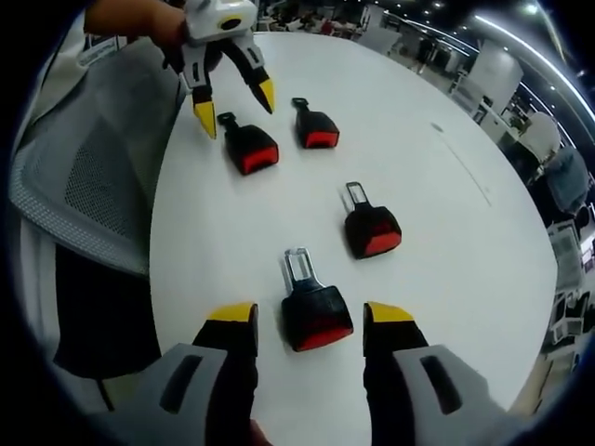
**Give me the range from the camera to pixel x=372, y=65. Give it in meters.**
0.654 meters

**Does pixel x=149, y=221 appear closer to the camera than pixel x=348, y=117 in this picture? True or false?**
true

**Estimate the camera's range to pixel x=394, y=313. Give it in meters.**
0.087 meters

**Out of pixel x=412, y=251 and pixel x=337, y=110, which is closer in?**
pixel x=412, y=251

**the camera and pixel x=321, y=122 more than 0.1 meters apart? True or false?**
true

